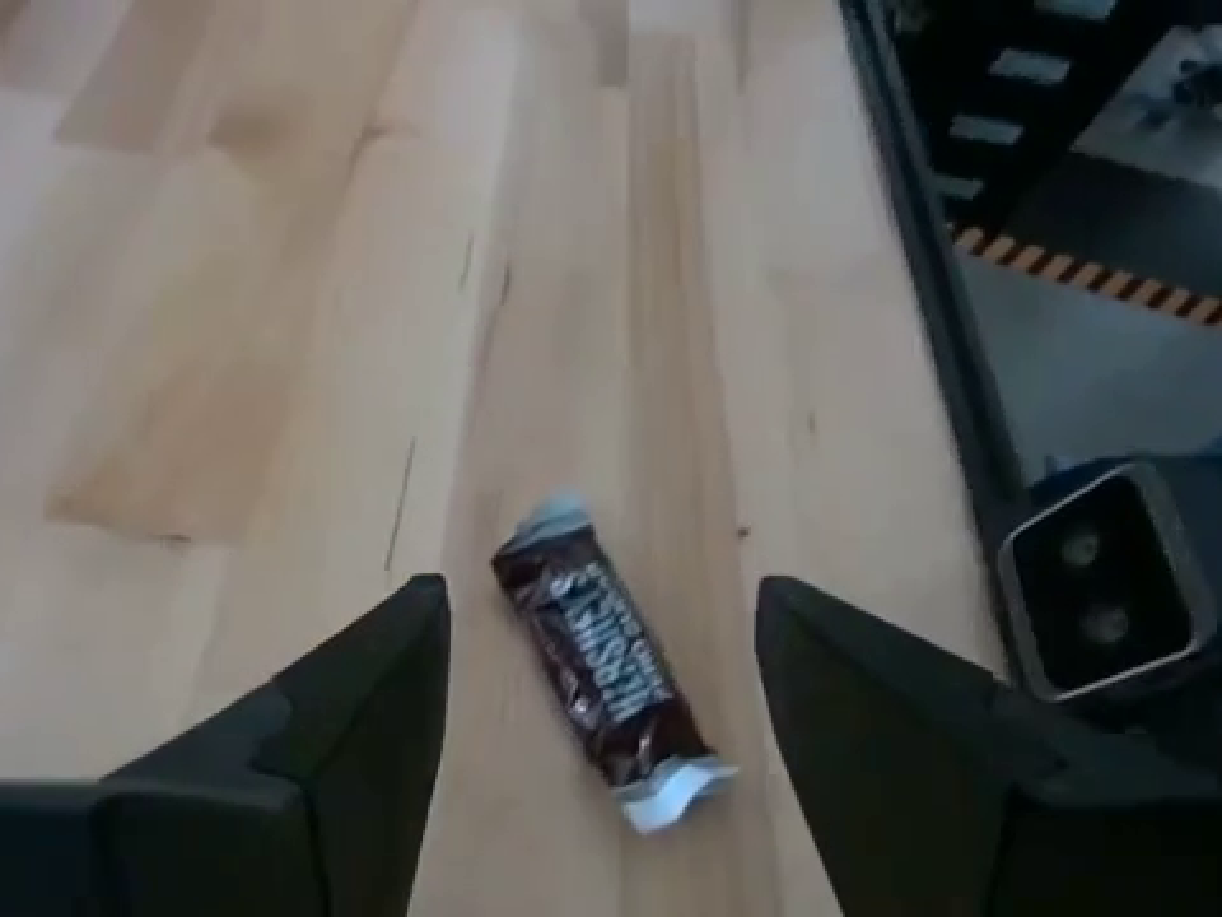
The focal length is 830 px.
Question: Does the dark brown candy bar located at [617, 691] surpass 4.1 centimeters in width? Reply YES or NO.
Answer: NO

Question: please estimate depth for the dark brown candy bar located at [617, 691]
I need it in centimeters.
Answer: 17.1

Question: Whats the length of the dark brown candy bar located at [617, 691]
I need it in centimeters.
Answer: 7.0

